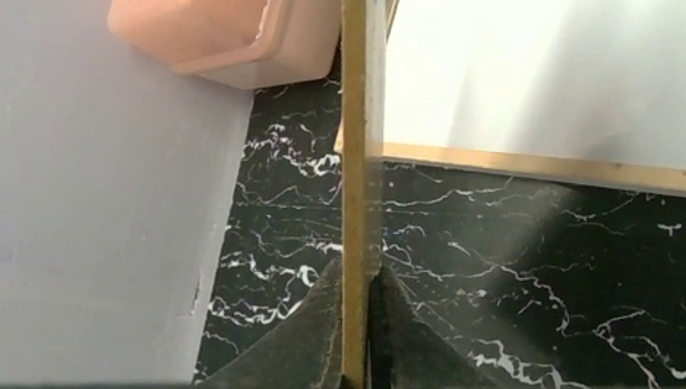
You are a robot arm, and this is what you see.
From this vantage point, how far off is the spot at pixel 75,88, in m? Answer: Its depth is about 0.755 metres.
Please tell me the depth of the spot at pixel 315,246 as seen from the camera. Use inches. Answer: Around 28.1 inches.
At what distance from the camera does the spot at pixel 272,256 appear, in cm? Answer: 76.5 centimetres, roughly.
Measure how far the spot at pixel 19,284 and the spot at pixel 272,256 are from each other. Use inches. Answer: roughly 11.1 inches
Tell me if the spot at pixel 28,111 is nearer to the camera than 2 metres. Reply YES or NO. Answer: YES
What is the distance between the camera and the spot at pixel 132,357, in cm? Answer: 79.9 centimetres from the camera.
